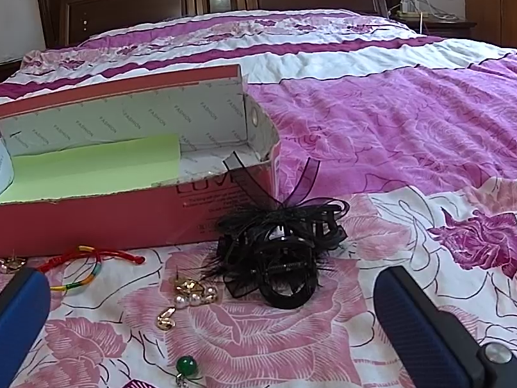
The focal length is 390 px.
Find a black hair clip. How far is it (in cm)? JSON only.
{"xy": [283, 252], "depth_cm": 20.9}
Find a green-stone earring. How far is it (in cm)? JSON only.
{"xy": [187, 374], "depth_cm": 16.0}
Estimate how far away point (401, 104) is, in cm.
45.3
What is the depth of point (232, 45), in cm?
114.1
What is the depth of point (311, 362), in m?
0.15
